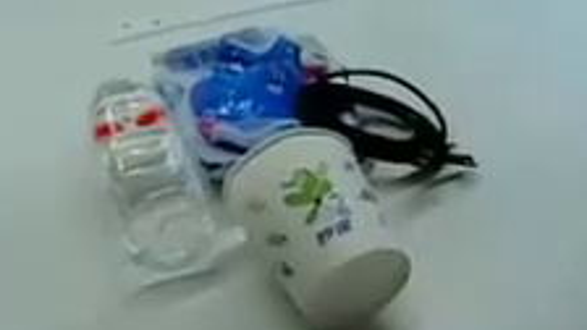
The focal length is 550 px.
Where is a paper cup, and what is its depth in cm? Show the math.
Location: (307, 208)
Edge pixels: (269, 139), (363, 318)
Apparent span = √((363 − 269)² + (318 − 139)²) = 202 px
Real span ≈ 9.7 cm
Depth = focal length × real span ÷ apparent span = 550 × 9.7 ÷ 202 = 26.4 cm
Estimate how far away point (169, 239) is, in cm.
30.6
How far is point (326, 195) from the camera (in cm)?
24.5
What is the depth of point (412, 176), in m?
0.352
